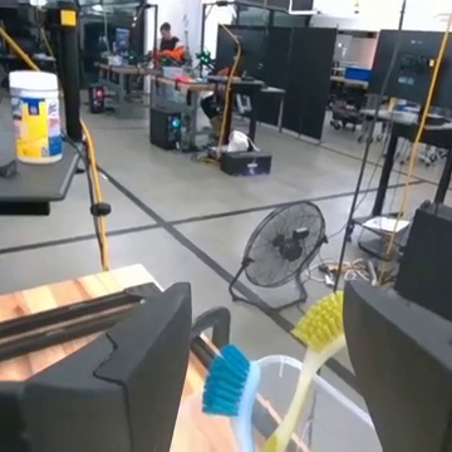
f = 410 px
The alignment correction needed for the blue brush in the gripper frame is 0.4 inches left and 8.2 inches down.
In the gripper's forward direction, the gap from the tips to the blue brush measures 8.6 inches.
